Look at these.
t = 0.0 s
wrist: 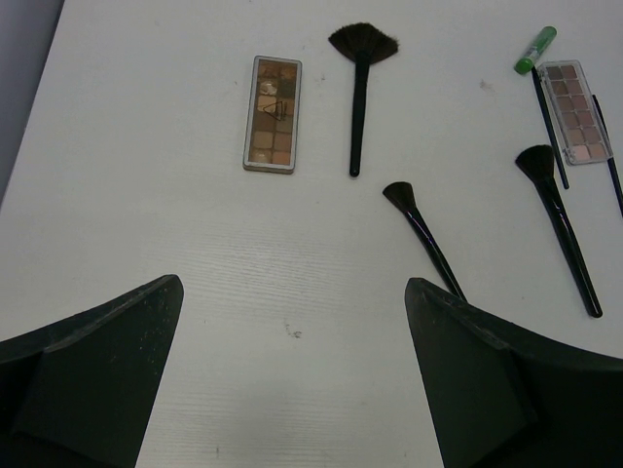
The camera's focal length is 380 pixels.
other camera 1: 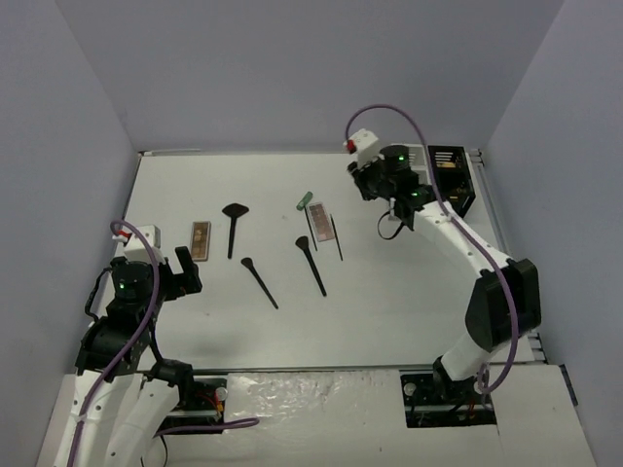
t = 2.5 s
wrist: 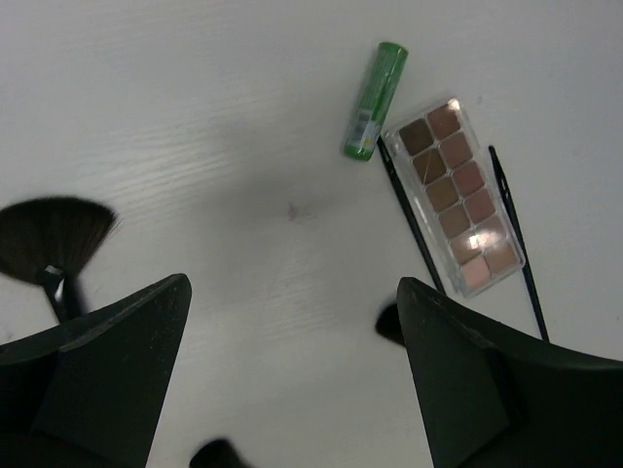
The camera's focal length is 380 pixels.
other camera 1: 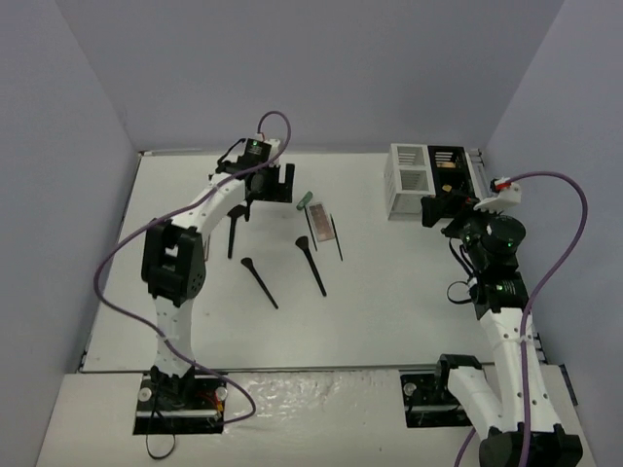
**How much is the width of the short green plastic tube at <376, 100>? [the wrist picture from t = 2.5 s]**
1.9 cm

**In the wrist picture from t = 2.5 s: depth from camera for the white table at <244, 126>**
22.8 cm

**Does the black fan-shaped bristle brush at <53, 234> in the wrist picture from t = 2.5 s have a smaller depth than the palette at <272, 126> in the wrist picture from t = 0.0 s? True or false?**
true

